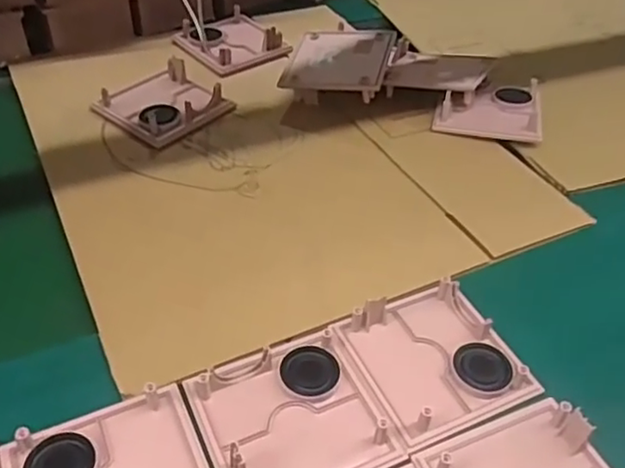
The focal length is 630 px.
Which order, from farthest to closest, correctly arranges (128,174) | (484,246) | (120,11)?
(120,11), (128,174), (484,246)

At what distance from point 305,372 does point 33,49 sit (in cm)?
54.7

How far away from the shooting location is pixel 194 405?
0.400 m

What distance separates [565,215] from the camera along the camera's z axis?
55.2 centimetres

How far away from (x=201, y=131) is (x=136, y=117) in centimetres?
6.6

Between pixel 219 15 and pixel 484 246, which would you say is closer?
pixel 484 246

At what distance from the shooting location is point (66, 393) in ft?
1.331

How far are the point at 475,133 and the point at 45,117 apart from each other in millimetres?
436

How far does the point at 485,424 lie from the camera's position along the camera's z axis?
39.9 cm

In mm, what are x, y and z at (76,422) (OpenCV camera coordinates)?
(-144, 115, 386)

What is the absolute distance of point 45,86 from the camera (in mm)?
680

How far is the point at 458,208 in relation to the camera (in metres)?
0.552

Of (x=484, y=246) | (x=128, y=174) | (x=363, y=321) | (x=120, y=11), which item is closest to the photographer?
(x=363, y=321)

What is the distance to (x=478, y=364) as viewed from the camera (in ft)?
1.401

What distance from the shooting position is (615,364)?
1.745 feet

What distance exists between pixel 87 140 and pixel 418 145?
0.325m

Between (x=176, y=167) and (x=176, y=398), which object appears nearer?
(x=176, y=398)

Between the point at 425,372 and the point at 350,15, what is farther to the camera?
the point at 350,15

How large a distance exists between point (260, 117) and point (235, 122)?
0.091ft

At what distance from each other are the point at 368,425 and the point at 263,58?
19.03 inches

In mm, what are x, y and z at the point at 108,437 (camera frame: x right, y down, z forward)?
(-123, 123, 382)

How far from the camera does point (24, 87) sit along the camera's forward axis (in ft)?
2.221

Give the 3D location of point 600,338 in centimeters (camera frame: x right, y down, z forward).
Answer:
(24.9, 9.0, 54.6)
